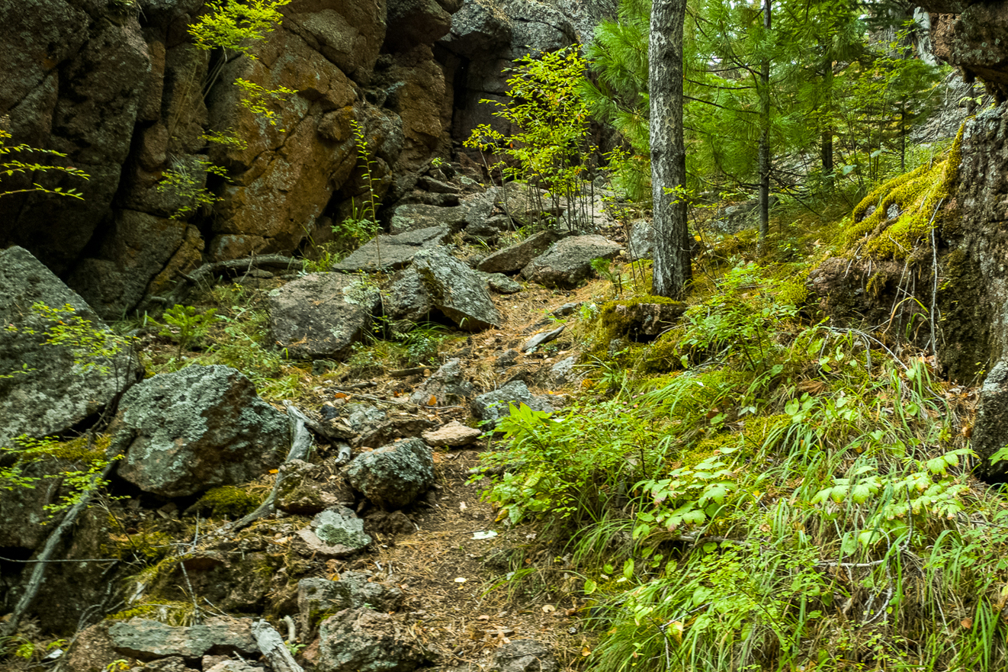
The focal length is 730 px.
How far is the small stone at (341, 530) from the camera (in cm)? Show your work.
Endpoints: (328, 508), (351, 553)
Physical size: about 30.2 cm
Size in pixels = sqrt((351 - 328)^2 + (553 - 508)^2) = 51 px
Depth = focal length * physical size / size in pixels = 730 * 30.2 / 51 = 432.3 cm
